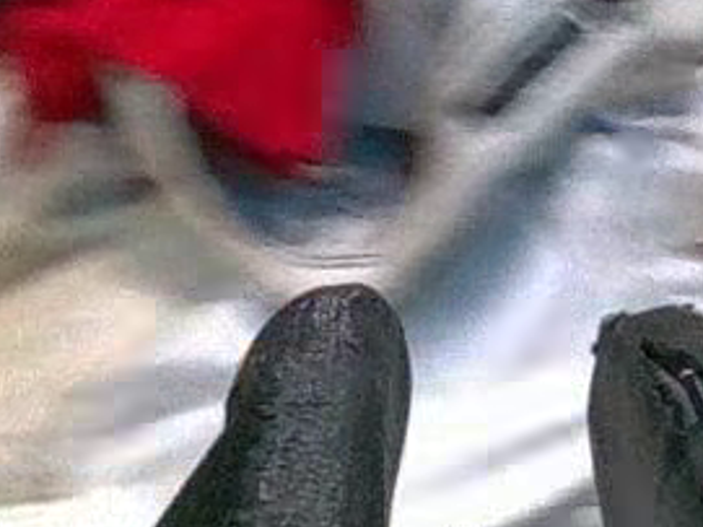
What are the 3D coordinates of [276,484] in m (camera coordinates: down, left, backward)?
(0.014, 0.005, -0.067)

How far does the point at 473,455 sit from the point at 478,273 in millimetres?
72

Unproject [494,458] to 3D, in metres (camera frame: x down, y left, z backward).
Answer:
(0.060, -0.044, -0.323)

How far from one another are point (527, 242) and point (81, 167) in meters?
0.186

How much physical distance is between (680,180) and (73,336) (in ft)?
0.794

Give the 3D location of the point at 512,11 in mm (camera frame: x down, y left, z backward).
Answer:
(-80, -51, -331)

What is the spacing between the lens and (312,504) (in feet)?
0.218

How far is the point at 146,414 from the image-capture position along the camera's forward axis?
34.6cm

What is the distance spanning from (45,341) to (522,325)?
17.5 centimetres

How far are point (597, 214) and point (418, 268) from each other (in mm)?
94

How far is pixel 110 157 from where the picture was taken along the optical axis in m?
0.432

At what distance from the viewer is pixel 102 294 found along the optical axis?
1.305ft

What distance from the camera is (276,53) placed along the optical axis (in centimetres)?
36.6

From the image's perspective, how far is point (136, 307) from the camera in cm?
38.1

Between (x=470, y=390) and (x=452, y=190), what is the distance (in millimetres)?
66

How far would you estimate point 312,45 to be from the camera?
36.8 cm

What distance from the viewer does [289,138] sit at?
1.190 feet

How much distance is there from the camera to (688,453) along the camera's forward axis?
0.071 metres
